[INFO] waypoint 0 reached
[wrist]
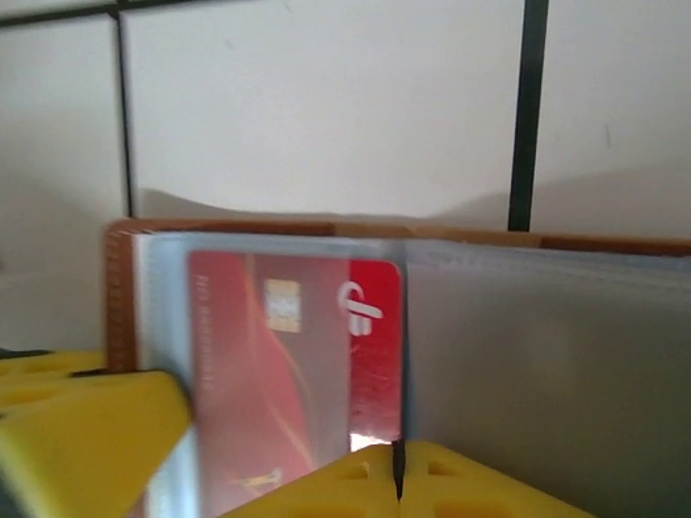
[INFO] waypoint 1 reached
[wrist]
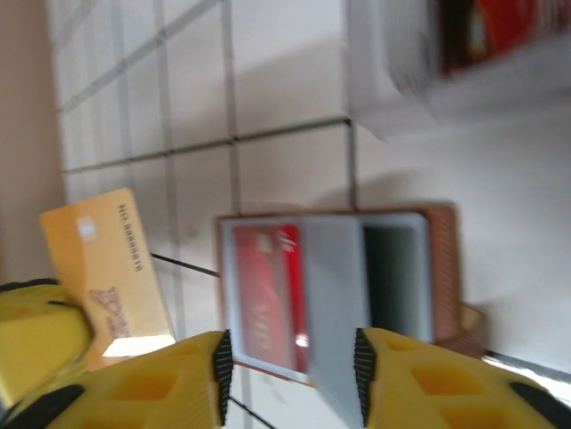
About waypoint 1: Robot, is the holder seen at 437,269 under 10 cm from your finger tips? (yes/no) Yes
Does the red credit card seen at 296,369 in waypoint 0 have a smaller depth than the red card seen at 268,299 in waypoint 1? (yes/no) Yes
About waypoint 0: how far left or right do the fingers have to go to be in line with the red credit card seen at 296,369 Left 2.2 cm
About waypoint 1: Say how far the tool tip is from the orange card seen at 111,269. Approx. 8.2 cm
